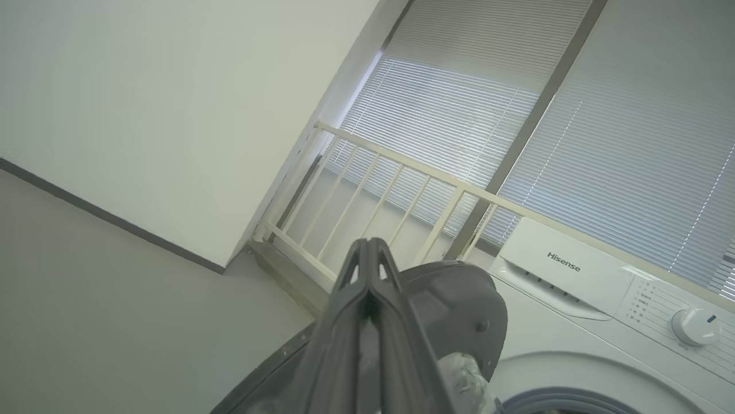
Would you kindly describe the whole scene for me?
This is a tilted view of a room with a white Hisense washing machine at the lower right and a grey gripper in the foreground. Behind them are a pale railing and windows covered with horizontal blinds. A large plain white surface fills the upper left, and a dark grey, rounded object sits behind the gripper.

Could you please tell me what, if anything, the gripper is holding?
The gripper doesn't appear to be holding anything, as its fingers look closed on each other.

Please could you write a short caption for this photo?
Tilted view of a laundry area

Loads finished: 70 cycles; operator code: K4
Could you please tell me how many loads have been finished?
70 cycles

How far is it from the spot at pixel (648,290) over to the washing machine door near (571,400), in m? A rough figure will do. Digits only.
0.22

From this vantage point, how far off is the spot at pixel (598,329), in m? A rough figure will do. Digits only.
0.45

